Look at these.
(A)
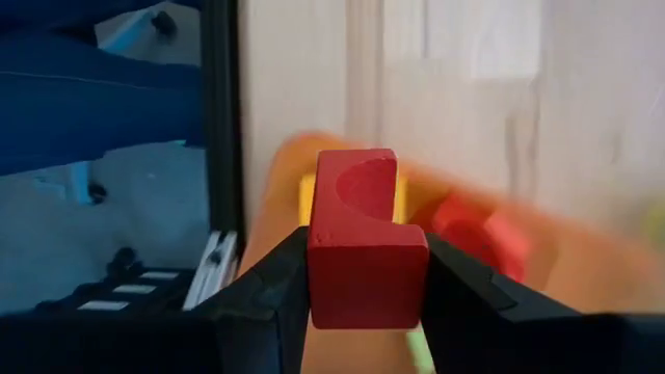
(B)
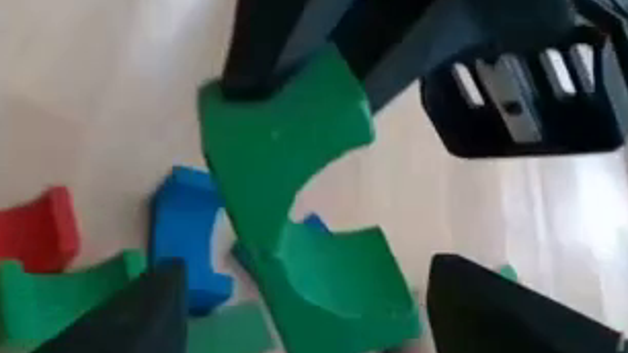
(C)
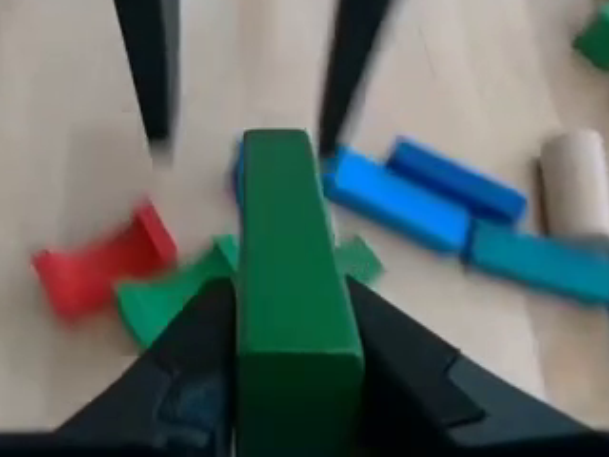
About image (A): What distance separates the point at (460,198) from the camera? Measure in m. About 0.192 m
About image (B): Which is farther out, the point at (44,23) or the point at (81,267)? The point at (44,23)
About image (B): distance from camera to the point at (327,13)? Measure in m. About 0.131 m
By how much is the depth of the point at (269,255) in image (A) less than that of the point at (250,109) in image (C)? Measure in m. 0.265 m
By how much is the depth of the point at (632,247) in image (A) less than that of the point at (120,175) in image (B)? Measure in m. 0.114 m
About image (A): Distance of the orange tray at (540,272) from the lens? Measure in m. About 0.215 m
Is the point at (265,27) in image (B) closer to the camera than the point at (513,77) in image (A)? Yes
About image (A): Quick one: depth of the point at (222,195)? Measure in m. About 0.238 m
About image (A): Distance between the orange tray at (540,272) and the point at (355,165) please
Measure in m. About 0.168 m
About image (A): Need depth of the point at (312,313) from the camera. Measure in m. About 0.093 m
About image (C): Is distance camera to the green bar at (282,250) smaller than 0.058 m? No
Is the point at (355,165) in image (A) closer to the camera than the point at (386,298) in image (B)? Yes
